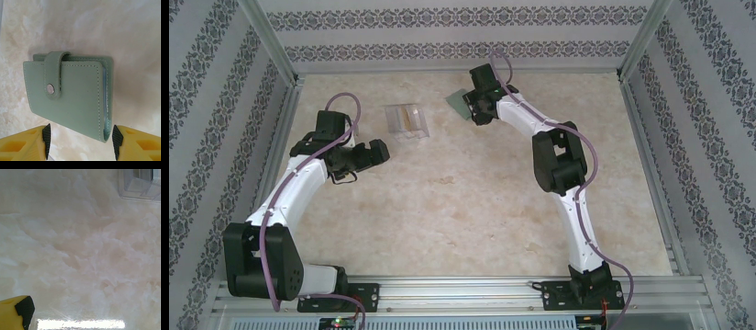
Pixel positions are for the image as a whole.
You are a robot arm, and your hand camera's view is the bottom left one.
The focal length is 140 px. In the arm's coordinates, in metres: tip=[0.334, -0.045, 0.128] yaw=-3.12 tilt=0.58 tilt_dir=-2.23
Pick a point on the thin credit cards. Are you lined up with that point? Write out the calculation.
Thin credit cards: at (159, 176)
Going straight down, the gripper lands at: (69, 275)
Offset right in the picture ≈ 0.099 m
Offset up in the picture ≈ 0.130 m
Picture right, in the arm's axes = (cos(yaw), sin(yaw)) = (cos(-3.12), sin(-3.12)) = (-1.000, -0.022)
Picture up, in the arm's axes = (-sin(yaw), cos(yaw)) = (0.022, -1.000)
Move = offset right * picture right + offset up * picture up = 0.099 * (-1.000, -0.022) + 0.130 * (0.022, -1.000) = (-0.096, -0.132) m
Goal = tip + move = (0.334, -0.045) + (-0.096, -0.132) = (0.238, -0.177) m
Length of the move = sqrt((-0.096)^2 + (-0.132)^2) = 0.163 m
Lined up (within 0.02 m)? 0.163 >= 0.02, so no
